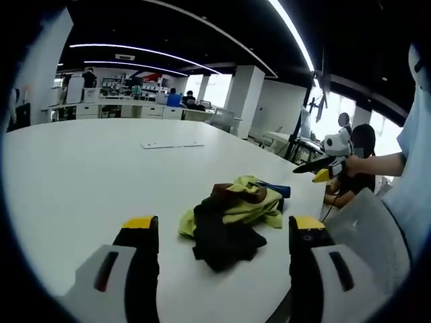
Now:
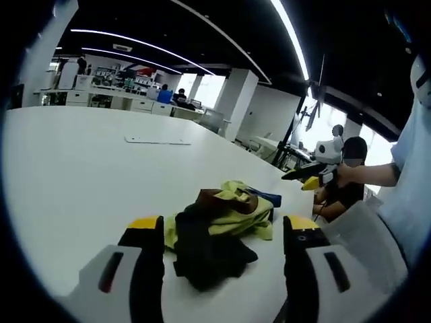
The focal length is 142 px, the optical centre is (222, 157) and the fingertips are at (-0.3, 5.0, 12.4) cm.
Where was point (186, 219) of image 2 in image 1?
[203, 210]
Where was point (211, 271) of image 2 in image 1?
[224, 256]
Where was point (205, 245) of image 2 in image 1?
[220, 233]
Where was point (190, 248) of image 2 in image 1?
[206, 236]
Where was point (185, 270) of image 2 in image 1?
[203, 255]
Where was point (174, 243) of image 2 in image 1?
[193, 231]
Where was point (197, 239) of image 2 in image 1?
[212, 228]
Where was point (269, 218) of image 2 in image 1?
[278, 207]
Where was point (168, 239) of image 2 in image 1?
[188, 228]
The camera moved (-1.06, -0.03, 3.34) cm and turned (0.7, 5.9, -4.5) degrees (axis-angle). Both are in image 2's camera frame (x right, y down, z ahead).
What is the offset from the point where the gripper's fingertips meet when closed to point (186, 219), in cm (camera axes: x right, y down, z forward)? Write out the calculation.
In image 1: (203, 210)
Lens distortion: small
Corrected for the turn = (203, 210) rotated by (-0.7, -5.9, 4.5) degrees = (183, 211)
Shift in y = 211 − 219 = -8 px, too small to triangulate
Depth by eye ≈ 18.5 cm
Right of the camera ≈ -5.0 cm
Down from the camera ≈ 8.7 cm
From the fingertips = (right, down, depth) − fingertips = (-5.0, 8.7, 18.5) − (-0.3, 5.0, 12.4) = (-4.7, 3.7, 6.1) cm
Between the fingers? no
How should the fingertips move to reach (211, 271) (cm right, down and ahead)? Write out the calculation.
In image 1: (224, 256)
Lens distortion: too large to triangulate
Depth by eye ≈ 13.7 cm
Right of the camera ≈ -1.4 cm
Down from the camera ≈ 14.4 cm
From the fingertips = (right, down, depth) − fingertips = (-1.4, 14.4, 13.7) − (-0.3, 5.0, 12.4) = (-1.1, 9.4, 1.3) cm
Between the fingers? no
